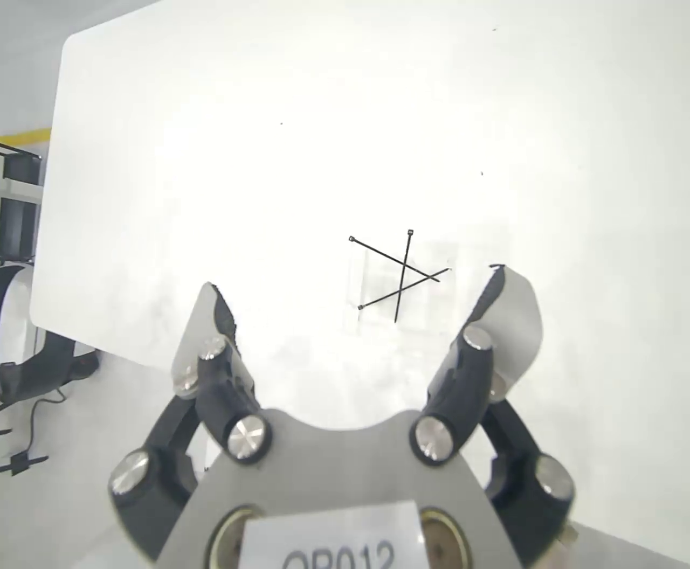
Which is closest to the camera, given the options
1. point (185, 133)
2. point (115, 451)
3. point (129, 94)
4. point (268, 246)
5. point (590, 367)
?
point (590, 367)

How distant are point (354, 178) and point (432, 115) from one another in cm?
9.8

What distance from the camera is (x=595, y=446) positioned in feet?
0.63

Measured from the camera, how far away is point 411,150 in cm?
25.2

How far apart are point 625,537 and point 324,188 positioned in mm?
407

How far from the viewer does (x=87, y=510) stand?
1.62 metres

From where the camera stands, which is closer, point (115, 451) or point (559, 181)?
point (559, 181)

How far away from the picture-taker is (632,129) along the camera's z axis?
7.50 inches

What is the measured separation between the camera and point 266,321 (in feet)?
1.00

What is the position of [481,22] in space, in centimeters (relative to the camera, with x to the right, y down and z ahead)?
(12.6, -24.0, 23.2)

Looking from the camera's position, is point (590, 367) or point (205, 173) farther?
point (205, 173)

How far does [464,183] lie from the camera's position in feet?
0.77

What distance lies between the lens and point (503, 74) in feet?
0.74

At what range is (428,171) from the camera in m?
0.24

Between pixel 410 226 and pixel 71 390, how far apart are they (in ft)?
8.21

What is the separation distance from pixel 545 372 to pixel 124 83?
73.1cm

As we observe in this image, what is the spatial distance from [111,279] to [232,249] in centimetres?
27.1

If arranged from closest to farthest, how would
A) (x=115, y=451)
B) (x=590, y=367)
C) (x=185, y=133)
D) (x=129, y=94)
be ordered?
(x=590, y=367) → (x=185, y=133) → (x=129, y=94) → (x=115, y=451)

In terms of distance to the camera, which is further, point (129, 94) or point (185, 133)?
point (129, 94)

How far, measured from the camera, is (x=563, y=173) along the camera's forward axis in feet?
0.68

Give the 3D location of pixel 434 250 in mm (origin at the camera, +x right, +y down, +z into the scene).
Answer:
(85, -21, 240)

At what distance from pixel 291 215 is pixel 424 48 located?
0.22 m

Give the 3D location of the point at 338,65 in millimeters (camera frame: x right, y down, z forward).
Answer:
(-12, -243, 283)
